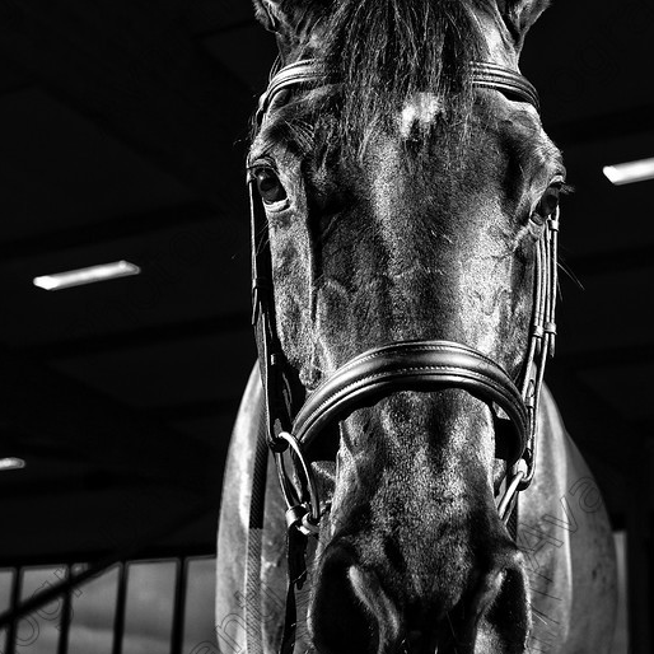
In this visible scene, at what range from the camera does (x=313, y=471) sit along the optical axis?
1588 millimetres

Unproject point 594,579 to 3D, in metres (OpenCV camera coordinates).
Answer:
(0.83, 0.78, 3.38)

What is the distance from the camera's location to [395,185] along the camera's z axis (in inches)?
60.2

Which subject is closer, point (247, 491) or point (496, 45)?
point (496, 45)

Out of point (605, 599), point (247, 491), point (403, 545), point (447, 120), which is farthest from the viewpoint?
point (605, 599)

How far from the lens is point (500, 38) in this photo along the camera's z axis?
1.80 metres

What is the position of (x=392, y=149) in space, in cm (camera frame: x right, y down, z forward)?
(9, -25, 155)

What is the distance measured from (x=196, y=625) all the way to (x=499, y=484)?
653 inches

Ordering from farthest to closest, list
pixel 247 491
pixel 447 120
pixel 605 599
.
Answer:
1. pixel 605 599
2. pixel 247 491
3. pixel 447 120

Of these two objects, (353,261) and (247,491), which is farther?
(247,491)

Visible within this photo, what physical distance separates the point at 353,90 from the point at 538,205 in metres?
0.33

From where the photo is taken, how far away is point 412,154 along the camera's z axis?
155 centimetres

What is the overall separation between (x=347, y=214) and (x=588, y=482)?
8.05 ft

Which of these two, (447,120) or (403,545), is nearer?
(403,545)

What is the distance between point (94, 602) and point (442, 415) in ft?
61.0

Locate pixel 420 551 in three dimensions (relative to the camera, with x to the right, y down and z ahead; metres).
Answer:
(0.11, 0.27, 1.31)

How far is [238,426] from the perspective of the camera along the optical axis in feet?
8.64

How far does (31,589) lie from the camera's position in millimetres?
19567

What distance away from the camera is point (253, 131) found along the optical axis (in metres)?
1.93

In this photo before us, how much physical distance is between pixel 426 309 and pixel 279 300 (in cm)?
31

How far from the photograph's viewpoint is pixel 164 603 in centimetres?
1804

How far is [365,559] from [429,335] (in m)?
0.30

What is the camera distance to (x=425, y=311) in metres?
1.45
